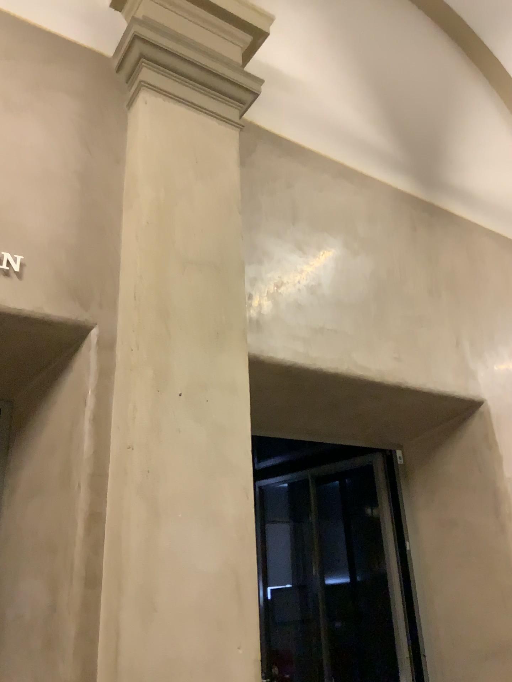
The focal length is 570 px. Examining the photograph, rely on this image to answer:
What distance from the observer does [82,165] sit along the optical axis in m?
2.57

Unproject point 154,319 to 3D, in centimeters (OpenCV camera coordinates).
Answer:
(-40, -6, 225)

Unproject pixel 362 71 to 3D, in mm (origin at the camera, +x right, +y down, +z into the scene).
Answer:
(826, -2009, 4336)

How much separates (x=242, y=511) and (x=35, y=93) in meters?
2.04

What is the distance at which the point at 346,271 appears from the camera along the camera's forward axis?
3363 mm

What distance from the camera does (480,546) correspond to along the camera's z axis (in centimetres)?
343

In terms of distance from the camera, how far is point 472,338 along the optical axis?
380 centimetres

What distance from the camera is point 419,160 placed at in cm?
432

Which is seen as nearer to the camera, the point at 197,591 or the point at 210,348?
the point at 197,591

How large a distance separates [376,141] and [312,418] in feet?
6.83

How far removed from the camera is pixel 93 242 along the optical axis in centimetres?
247

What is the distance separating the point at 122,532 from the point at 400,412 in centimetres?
203

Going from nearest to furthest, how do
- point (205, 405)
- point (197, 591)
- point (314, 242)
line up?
point (197, 591), point (205, 405), point (314, 242)

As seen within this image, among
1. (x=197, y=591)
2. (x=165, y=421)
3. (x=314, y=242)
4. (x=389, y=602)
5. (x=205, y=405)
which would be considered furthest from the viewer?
(x=389, y=602)

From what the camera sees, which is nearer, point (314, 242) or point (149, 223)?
point (149, 223)

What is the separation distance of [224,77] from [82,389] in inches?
69.6

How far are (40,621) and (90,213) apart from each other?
1636 millimetres

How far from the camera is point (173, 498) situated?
80.5 inches

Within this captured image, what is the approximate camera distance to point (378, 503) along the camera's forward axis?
12.5 ft

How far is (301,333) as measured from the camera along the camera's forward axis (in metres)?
2.97

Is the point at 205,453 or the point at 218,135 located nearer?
the point at 205,453

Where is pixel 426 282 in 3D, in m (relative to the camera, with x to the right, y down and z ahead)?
(1.15, -0.34, 3.78)

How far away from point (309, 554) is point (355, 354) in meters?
2.31
